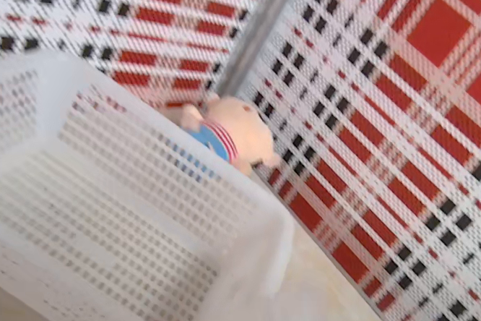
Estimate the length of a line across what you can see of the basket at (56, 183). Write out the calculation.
Physical size ≈ 25.3 cm
Edges: (10, 292), (141, 101)
Apparent size = sqrt((141 - 10)^2 + (292 - 101)^2) = 232 px
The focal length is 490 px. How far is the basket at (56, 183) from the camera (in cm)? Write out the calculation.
Depth = focal length * physical size / apparent size = 490 * 25.3 / 232 = 53.4 cm
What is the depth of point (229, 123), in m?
0.74
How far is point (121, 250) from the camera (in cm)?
55.0
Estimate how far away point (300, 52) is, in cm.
84.0
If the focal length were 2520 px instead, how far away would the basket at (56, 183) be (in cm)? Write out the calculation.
Depth = focal length * physical size / apparent size = 2520 * 25.3 / 232 = 274.8 cm
